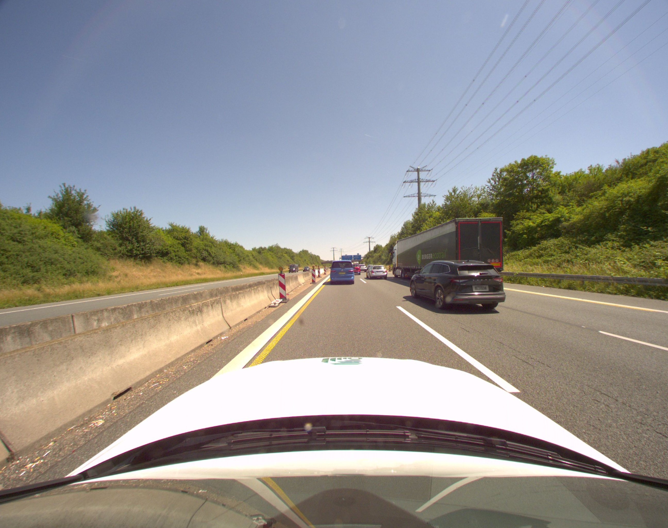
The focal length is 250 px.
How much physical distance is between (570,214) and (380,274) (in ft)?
56.2

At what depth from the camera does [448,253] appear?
14.6 meters

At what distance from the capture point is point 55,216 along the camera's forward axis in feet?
87.7

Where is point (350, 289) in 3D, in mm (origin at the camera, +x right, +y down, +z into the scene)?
(698, 1627, 14993)

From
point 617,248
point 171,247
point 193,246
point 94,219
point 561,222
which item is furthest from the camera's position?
point 193,246

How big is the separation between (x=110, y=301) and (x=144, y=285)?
12.2 meters

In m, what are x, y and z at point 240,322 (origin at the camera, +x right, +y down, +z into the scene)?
(-2.59, 1.55, 6.58)

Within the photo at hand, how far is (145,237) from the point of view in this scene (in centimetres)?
3679

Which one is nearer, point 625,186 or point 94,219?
point 625,186

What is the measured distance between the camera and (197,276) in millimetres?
42657

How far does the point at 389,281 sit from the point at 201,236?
6189cm

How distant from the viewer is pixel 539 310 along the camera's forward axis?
774 cm

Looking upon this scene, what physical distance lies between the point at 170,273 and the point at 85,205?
12.0 m

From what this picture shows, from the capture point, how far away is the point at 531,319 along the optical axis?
6502 millimetres

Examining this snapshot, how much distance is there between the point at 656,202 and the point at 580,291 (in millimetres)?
8984

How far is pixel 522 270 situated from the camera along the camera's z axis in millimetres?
18097

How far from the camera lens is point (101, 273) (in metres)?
25.5

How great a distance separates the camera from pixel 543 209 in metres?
26.0

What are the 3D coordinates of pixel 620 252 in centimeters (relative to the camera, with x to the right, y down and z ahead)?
(1565, -56, 1389)

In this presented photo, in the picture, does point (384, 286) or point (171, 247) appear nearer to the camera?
point (384, 286)

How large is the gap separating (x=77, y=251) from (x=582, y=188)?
162 ft

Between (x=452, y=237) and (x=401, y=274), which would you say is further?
(x=401, y=274)

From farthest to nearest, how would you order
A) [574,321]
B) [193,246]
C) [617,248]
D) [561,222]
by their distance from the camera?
[193,246] → [561,222] → [617,248] → [574,321]
